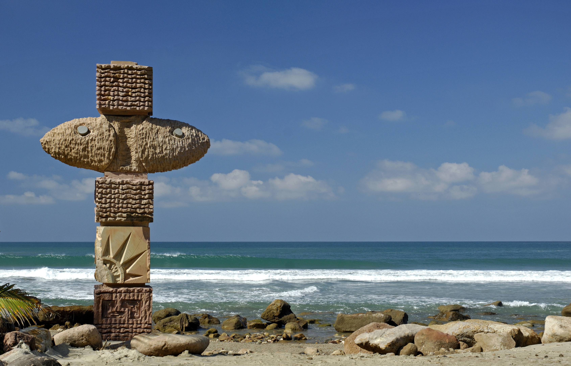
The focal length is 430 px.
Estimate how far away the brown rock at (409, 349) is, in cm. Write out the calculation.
Edge pixels: (399, 351), (417, 351)
Actual span ≈ 29.7 cm
Span in pixels = 417 - 399 = 18 px
Depth = focal length × actual span / span in pixels = 430 × 29.7 / 18 = 709.5 cm
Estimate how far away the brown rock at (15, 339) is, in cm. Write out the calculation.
Edge pixels: (3, 342), (35, 339)
Actual span ≈ 38.8 cm
Span in pixels = √((35 - 3)² + (342 - 339)²) = 32 px
Depth = focal length × actual span / span in pixels = 430 × 38.8 / 32 = 521.4 cm
